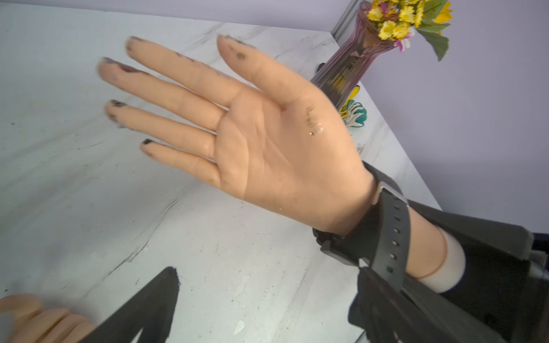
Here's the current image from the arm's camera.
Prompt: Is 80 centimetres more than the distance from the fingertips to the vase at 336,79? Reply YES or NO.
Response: YES

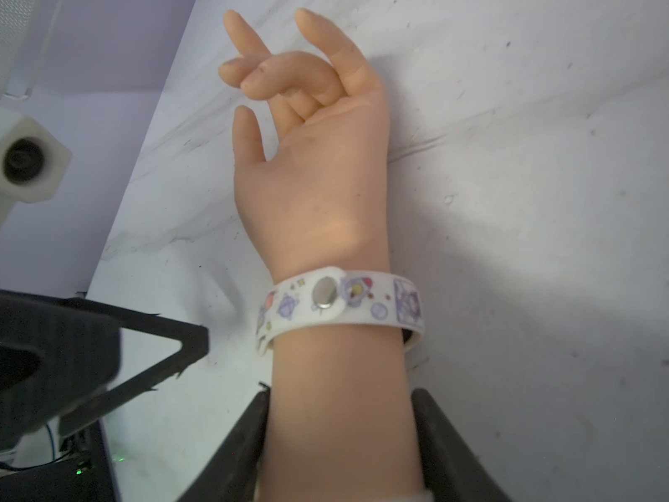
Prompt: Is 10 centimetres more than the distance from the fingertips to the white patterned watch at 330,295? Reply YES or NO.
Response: YES

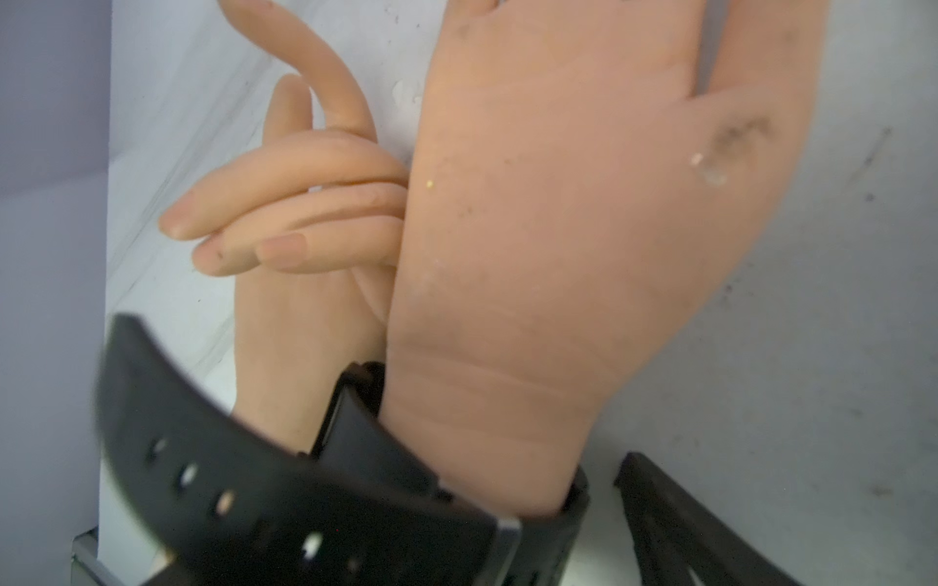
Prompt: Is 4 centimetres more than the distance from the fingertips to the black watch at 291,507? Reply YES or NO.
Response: NO

